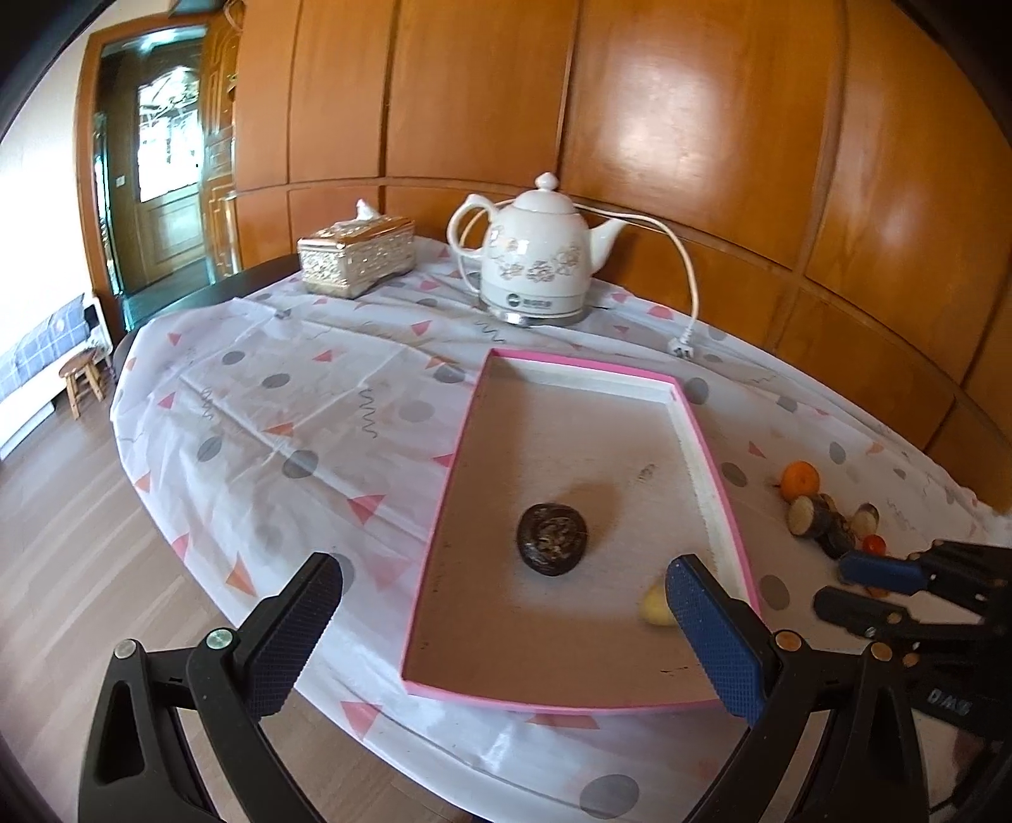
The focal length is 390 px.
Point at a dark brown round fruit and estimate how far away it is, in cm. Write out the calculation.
Pixel: (553, 530)
Endpoints: (516, 539), (587, 539)
Size in pixels = 587 - 516 = 71 px
True size ~ 4.1 cm
Distance = focal length * true size / size in pixels = 390 * 4.1 / 71 = 22.5 cm
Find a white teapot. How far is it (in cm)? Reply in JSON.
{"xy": [539, 255], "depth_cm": 42.9}
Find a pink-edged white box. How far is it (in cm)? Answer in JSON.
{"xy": [609, 441], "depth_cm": 31.8}
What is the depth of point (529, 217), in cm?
41.9
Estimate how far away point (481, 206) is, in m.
0.45
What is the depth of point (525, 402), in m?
0.35
